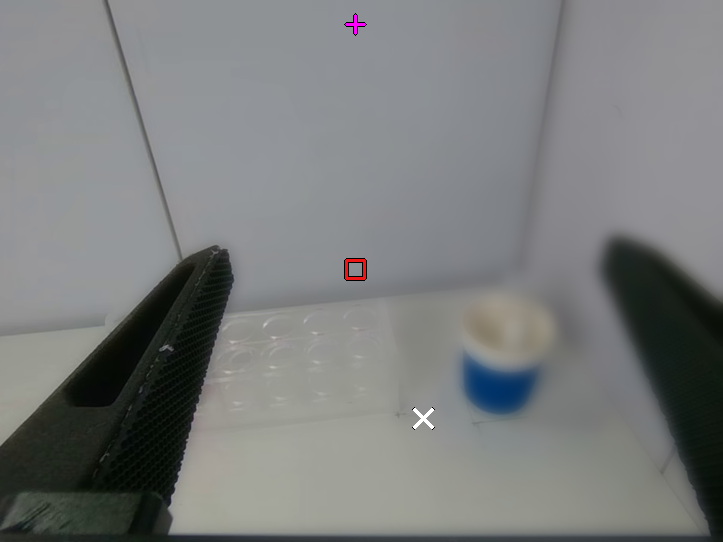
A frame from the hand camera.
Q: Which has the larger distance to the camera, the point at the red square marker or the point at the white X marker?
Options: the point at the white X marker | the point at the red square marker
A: the point at the red square marker
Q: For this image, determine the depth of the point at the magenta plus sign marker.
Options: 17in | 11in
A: 17in
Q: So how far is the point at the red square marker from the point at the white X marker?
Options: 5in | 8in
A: 8in
